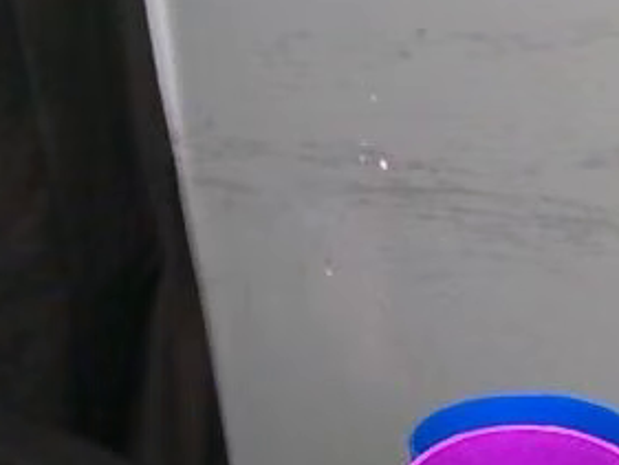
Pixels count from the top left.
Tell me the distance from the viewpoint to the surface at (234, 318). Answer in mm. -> 1037
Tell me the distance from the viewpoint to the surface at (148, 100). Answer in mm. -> 1010
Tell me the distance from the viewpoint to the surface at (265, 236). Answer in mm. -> 963
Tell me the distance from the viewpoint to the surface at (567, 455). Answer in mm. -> 156
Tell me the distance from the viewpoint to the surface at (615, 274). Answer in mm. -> 641
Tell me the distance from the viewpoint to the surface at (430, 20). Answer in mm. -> 733
